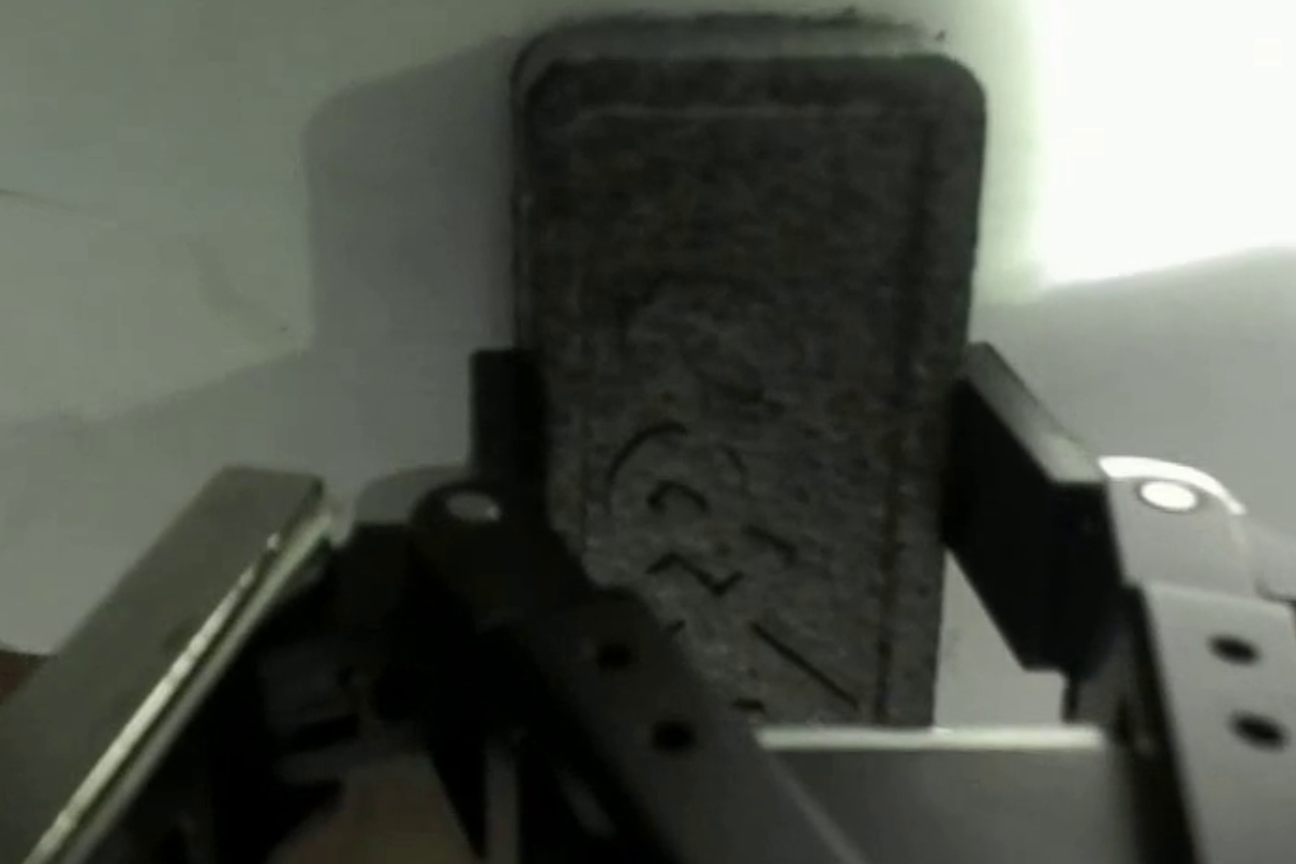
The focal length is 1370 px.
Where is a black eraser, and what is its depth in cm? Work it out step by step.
Pixel: (759, 198)
Edges: (536, 369), (957, 369)
Apparent size = 957 - 536 = 421 px
Actual size ~ 4.3 cm
Depth = focal length * actual size / apparent size = 1370 * 4.3 / 421 = 14.0 cm
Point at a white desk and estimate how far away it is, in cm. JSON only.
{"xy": [152, 124], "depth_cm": 17.6}
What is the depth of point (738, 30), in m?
0.154
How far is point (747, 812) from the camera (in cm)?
7.9
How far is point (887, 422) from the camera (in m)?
0.144
